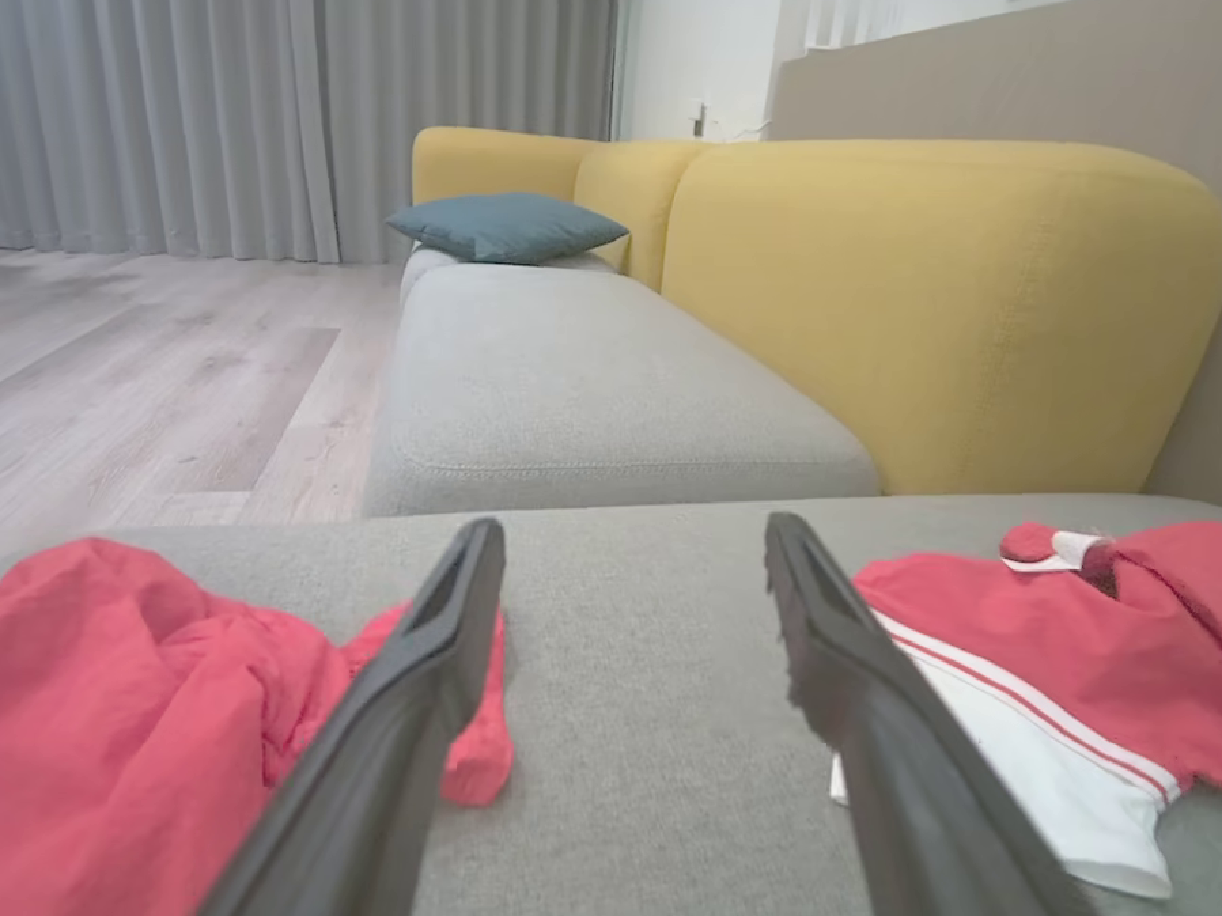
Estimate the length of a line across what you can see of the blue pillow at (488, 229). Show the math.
Physical size ≈ 62.3 cm
Edges: (394, 229), (625, 229)
Size in pixels = 625 − 394 = 231 px
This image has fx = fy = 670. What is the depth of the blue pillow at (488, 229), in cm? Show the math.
Distance = focal length × physical size / size in pixels = 670 × 62.3 / 231 = 180.7 cm
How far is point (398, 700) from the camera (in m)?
0.072
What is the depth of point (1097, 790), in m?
0.279
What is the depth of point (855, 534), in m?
0.482
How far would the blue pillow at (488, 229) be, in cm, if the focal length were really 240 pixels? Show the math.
Distance = focal length × physical size / size in pixels = 240 × 62.3 / 231 = 64.7 cm
